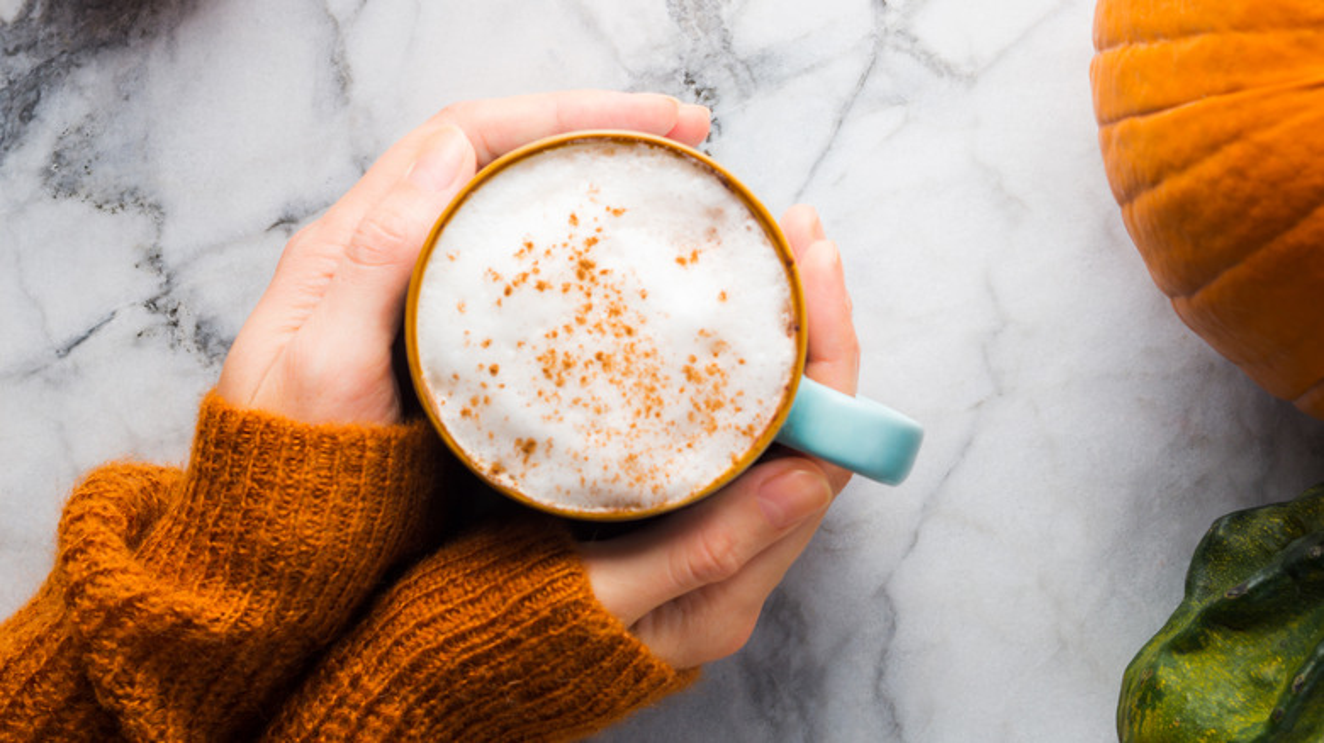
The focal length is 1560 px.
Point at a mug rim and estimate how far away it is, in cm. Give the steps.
Pixel: (730, 187)
Edges: (411, 282), (805, 357)
Size in pixels = sqrt((805 - 411)**2 + (357 - 282)**2) = 401 px
Real size ~ 9.3 cm
Depth = focal length * real size / size in pixels = 1560 * 9.3 / 401 = 36.2 cm
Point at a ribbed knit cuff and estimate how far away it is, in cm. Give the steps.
Pixel: (296, 506)
Edges: (157, 526), (431, 492)
Size in pixels = sqrt((431 - 157)**2 + (526 - 492)**2) = 276 px
Real size ~ 7.0 cm
Depth = focal length * real size / size in pixels = 1560 * 7.0 / 276 = 39.6 cm
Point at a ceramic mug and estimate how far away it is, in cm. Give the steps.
Pixel: (605, 335)
Edges: (421, 253), (915, 452)
Size in pixels = sqrt((915 - 421)**2 + (452 - 253)**2) = 533 px
Real size ~ 12.4 cm
Depth = focal length * real size / size in pixels = 1560 * 12.4 / 533 = 36.3 cm
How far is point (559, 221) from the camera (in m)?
0.361
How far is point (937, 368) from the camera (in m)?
0.475
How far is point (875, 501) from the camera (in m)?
0.476
